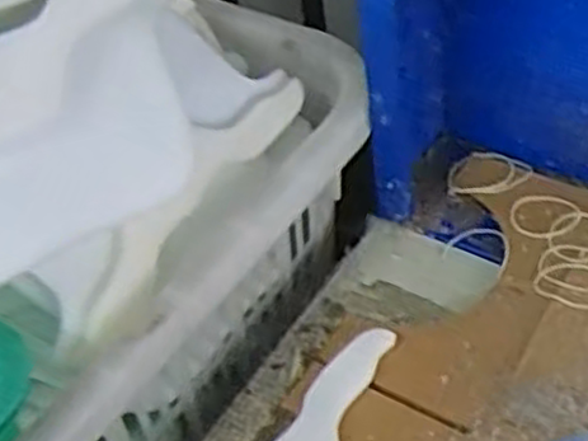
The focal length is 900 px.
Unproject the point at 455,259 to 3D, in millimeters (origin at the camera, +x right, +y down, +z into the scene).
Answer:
(126, 31, 689)

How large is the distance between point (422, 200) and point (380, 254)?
6.3 cm

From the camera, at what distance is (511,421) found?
1.866ft

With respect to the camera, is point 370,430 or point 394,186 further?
point 394,186

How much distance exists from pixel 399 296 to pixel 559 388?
0.148 meters

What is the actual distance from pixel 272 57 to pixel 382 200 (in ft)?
0.470

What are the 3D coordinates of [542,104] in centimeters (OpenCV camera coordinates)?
(19.3, -9.0, 68.8)

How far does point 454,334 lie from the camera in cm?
62.6

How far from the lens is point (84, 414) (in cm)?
49.7

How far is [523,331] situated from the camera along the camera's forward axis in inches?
24.47

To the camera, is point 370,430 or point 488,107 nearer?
point 370,430

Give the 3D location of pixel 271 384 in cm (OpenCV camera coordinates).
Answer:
(-1.5, 11.5, 62.8)

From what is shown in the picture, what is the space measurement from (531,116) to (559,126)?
2.4 centimetres

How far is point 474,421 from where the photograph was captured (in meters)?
0.575

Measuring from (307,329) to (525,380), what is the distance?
164 millimetres

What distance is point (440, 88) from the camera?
0.708m

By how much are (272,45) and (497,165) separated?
0.207m

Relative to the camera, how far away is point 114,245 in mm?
554

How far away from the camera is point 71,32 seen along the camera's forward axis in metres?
0.520

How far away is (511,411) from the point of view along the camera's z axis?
57.5cm
